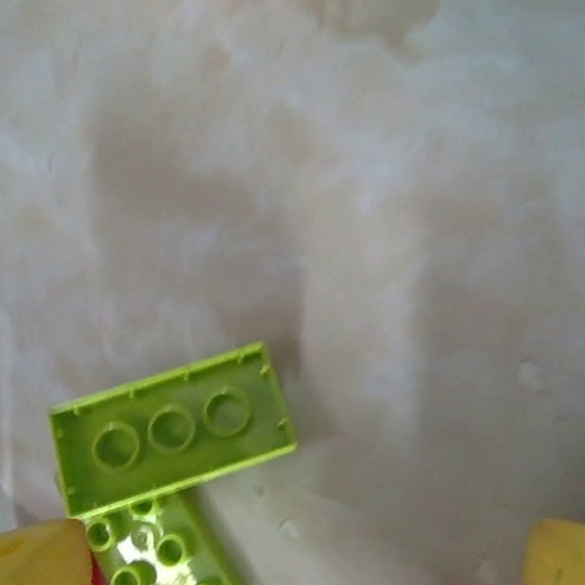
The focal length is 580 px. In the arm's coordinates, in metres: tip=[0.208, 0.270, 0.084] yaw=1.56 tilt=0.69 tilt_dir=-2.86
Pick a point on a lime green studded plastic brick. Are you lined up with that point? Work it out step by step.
Lime green studded plastic brick: at (173, 426)
Going straight down, the gripper lands at: (366, 506)
Offset right in the picture ≈ -0.051 m
Offset up in the picture ≈ 0.022 m
Picture right, in the arm's axes = (cos(yaw), sin(yaw)) = (cos(1.56), sin(1.56)) = (0.011, 1.000)
Picture up, in the arm's axes = (-sin(yaw), cos(yaw)) = (-1.000, 0.011)
Move = offset right · picture right + offset up · picture up = -0.051 · (0.011, 1.000) + 0.022 · (-1.000, 0.011) = (-0.023, -0.051) m
New position = tip + move = (0.208, 0.270) + (-0.023, -0.051) = (0.185, 0.219) m
Length of the move = √((-0.023)² + (-0.051)²) = 0.056 m
Lined up (within 0.02 m)? 0.056 ≥ 0.02, so no
